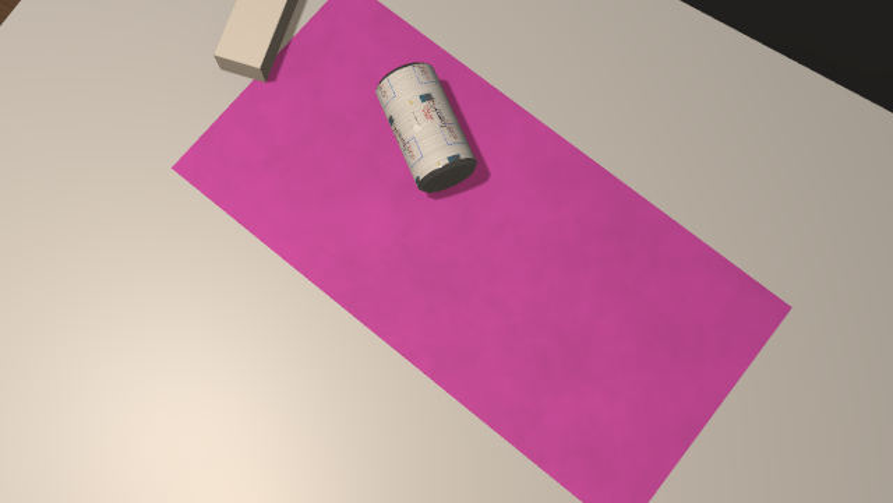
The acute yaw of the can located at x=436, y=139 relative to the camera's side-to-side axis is 67°.
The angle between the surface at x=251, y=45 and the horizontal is 0°.
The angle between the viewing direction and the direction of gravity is 15°.
